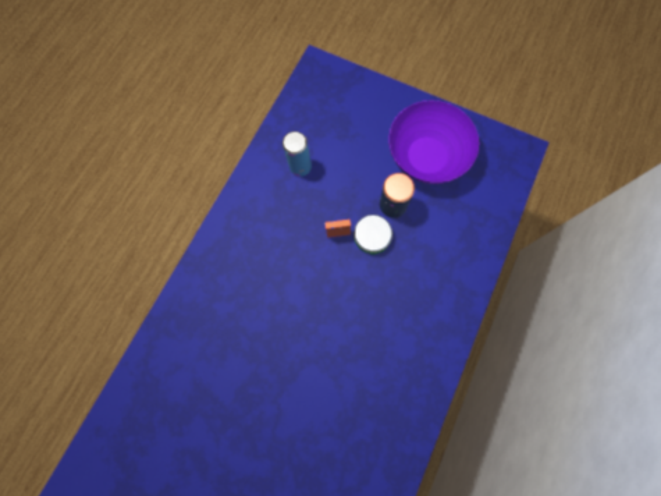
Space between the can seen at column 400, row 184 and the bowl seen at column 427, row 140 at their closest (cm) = 2.1
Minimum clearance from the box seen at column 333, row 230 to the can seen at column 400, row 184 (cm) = 8.6
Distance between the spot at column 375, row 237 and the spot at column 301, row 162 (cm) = 23.6
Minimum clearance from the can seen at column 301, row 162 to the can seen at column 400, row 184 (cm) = 18.3
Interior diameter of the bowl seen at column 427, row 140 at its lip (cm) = 20.2
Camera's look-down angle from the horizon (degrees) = 77
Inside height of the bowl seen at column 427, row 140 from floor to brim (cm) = 8.0
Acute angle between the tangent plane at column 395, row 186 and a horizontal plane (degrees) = 0
